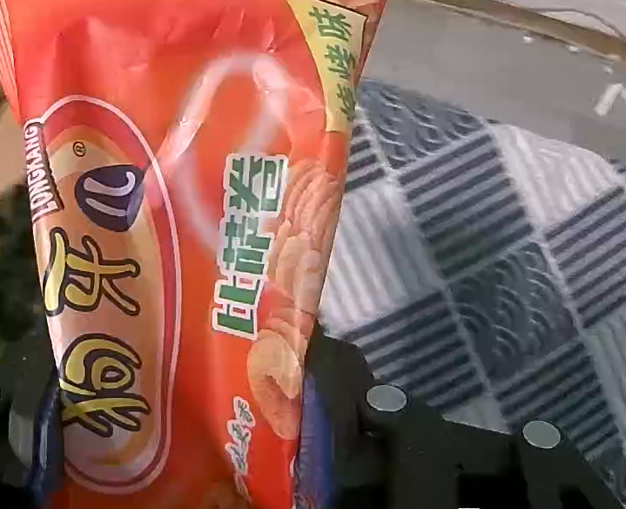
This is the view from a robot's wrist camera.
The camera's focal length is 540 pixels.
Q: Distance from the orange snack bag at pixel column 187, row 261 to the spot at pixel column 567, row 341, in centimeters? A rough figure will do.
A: 30
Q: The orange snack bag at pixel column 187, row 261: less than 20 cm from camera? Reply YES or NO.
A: YES.
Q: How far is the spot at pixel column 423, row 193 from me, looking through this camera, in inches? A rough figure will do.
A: 13
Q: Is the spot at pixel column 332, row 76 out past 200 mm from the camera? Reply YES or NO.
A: NO.
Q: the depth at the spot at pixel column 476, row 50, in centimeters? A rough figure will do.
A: 81
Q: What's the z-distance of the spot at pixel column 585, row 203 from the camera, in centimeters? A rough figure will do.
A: 32
